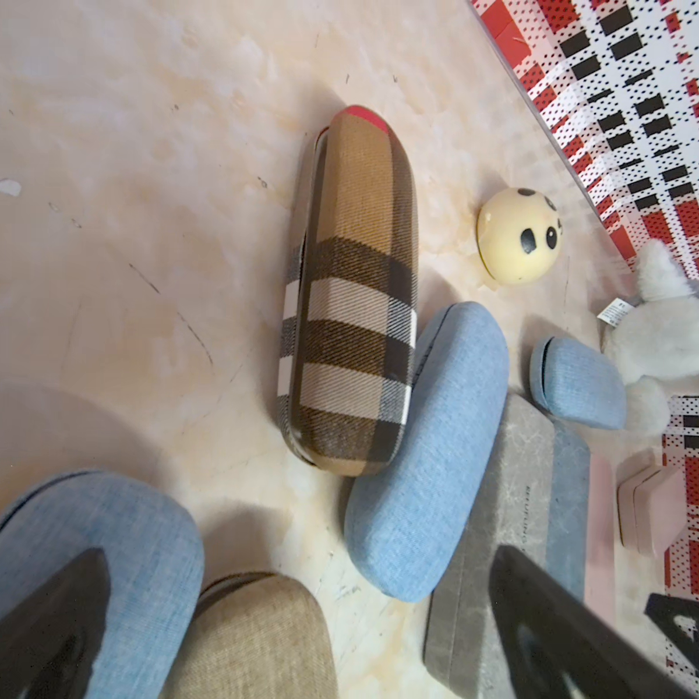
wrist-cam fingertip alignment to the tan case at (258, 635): 0.5 inches left, 1.9 inches down
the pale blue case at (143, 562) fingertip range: 1.8 inches
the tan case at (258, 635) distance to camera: 5.0 inches
